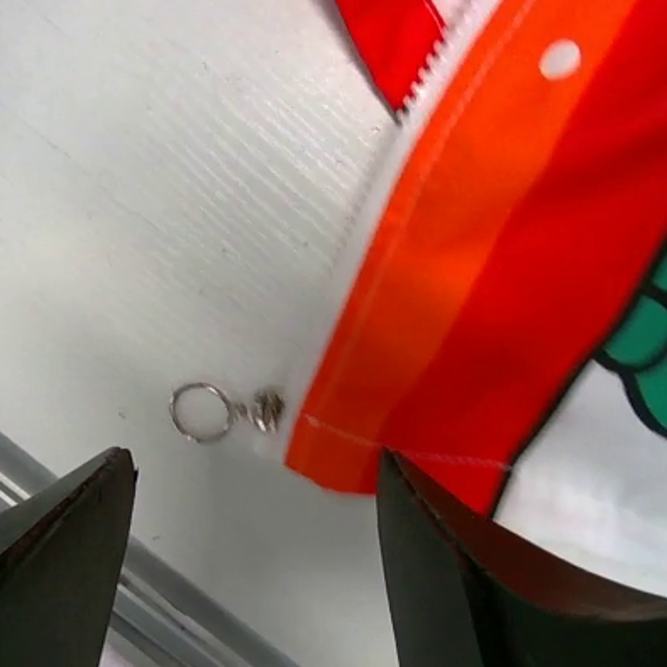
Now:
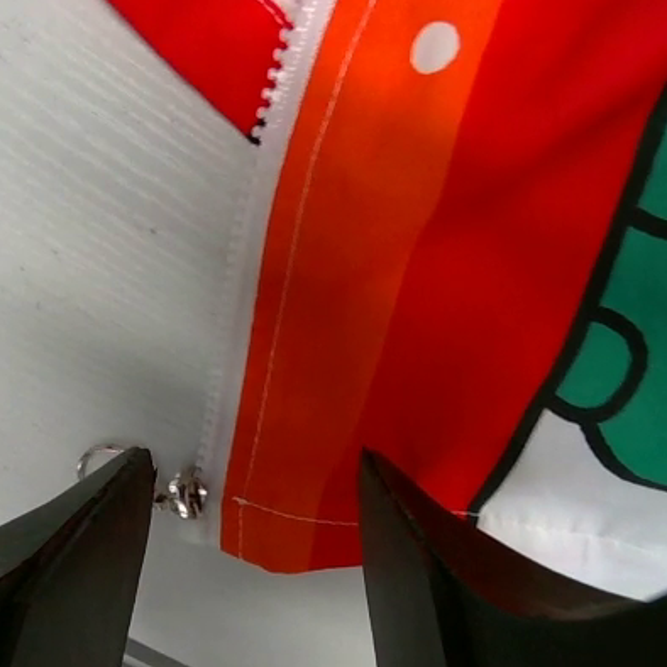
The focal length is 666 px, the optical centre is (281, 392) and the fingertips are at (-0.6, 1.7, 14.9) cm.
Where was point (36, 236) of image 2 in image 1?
[215, 237]
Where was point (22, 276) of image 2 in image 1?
[194, 268]
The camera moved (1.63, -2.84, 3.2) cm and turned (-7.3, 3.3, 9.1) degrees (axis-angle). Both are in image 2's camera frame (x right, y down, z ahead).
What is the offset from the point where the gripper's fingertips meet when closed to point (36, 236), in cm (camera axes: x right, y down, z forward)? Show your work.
Match in image 1: (215, 237)
Lens distortion: small
Corrected for the turn = (215, 237) rotated by (7.3, -3.3, -9.1) degrees = (141, 159)
Parallax in x = 141 − 36 = 105 px
Pixels from centre = 141 − 281 = -140 px
Depth = (focal length × move right − pixels from centre × move ahead) ÷ parallax = (666 × 1.63 − (-140) × 3.2) ÷ 105 = (1085.58 − (-448)) ÷ 105 = 1533.58 ÷ 105 = 14.6 cm
Right of the camera = (x − centre x) × depth ÷ focal length = (36 − 281) × 14.6 ÷ 666 = -5.4 cm
Down from the camera = (y − centre y) × depth ÷ focal length = (236 − 392) × 14.6 ÷ 666 = -3.4 cm
Offset = (right, down, depth) − fingertips = (-5.4, -3.4, 14.6) − (-0.6, 1.7, 14.9) = (-4.8, -5.1, -0.3) cm
Between the fingers? no
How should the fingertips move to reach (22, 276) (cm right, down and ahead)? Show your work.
Match in image 1: (194, 268)
Lens distortion: small
Corrected for the turn = (194, 268) rotated by (7.3, -3.3, -9.1) degrees = (125, 195)
Parallax in x = 125 − 22 = 103 px
Pixels from centre = 125 − 281 = -156 px
Depth = (focal length × move right − pixels from centre × move ahead) ÷ parallax = (666 × 1.63 − (-156) × 3.2) ÷ 103 = (1085.58 − (-499.2)) ÷ 103 = 1584.78 ÷ 103 = 15.4 cm
Right of the camera = (x − centre x) × depth ÷ focal length = (22 − 281) × 15.4 ÷ 666 = -6.0 cm
Down from the camera = (y − centre y) × depth ÷ focal length = (276 − 392) × 15.4 ÷ 666 = -2.7 cm
Offset = (right, down, depth) − fingertips = (-6.0, -2.7, 15.4) − (-0.6, 1.7, 14.9) = (-5.4, -4.4, 0.5) cm
Between the fingers? no
